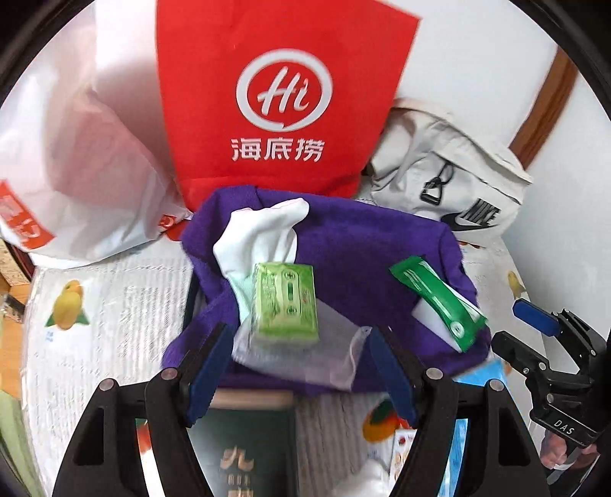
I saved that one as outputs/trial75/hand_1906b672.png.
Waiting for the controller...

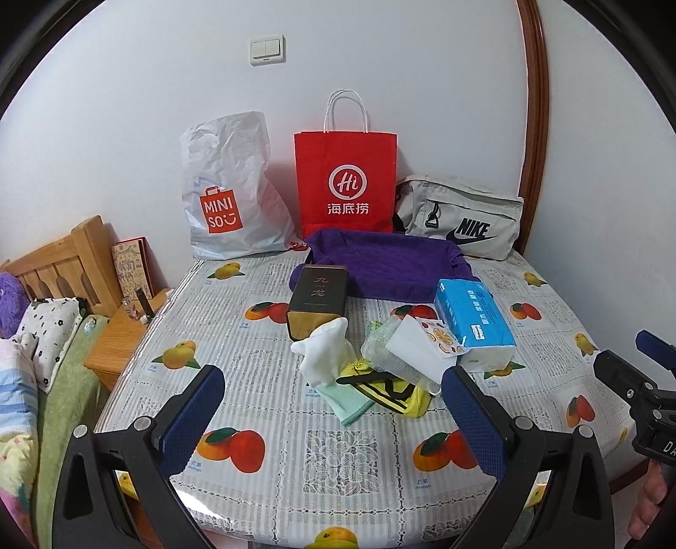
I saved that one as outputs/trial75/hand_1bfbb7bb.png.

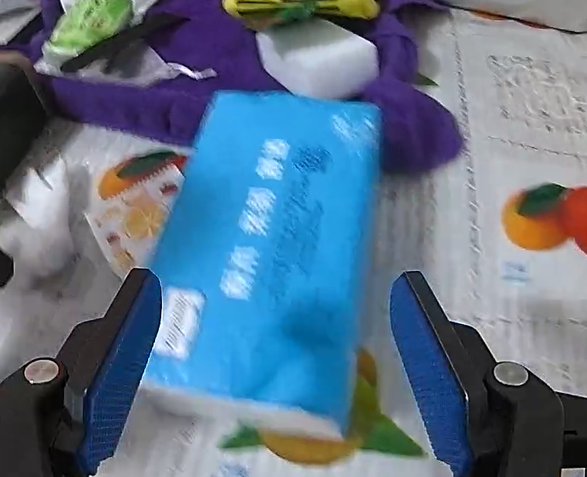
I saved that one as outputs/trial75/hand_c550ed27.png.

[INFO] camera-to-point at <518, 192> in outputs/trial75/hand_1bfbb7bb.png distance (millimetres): 672
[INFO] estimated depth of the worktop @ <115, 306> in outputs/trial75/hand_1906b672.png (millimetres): 191
